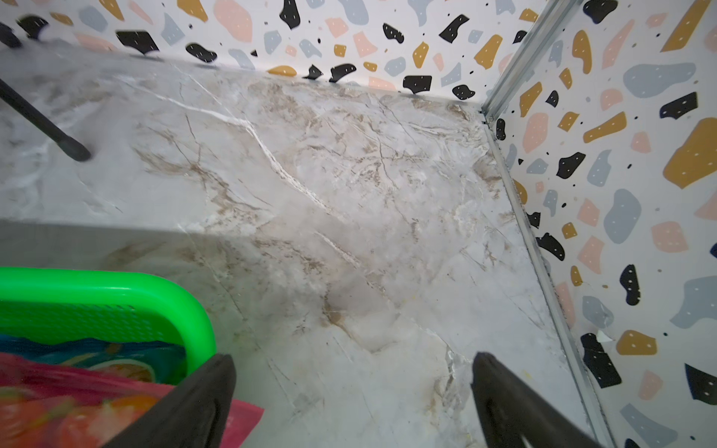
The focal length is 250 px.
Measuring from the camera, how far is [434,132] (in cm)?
44.0

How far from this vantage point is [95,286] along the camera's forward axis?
0.549 feet

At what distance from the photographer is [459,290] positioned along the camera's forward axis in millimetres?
310

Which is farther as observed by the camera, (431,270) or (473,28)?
(473,28)

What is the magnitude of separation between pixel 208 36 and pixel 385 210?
41.0 cm

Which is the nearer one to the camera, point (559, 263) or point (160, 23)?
point (559, 263)

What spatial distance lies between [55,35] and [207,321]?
0.587 meters

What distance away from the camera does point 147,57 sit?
17.01 inches

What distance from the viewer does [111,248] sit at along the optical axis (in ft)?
0.882

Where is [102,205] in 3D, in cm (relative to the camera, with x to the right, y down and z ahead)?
(-28.9, -1.8, 28.9)

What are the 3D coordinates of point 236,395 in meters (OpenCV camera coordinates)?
(-0.106, 0.147, 0.228)

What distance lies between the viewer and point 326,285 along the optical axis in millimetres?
288

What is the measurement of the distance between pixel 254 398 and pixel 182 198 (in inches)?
8.97

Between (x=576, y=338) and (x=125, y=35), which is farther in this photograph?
(x=125, y=35)

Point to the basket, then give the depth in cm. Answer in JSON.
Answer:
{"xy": [117, 282], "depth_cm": 17.0}

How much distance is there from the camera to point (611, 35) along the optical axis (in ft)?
1.090

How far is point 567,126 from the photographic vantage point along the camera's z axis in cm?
38.4

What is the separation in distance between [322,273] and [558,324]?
302mm
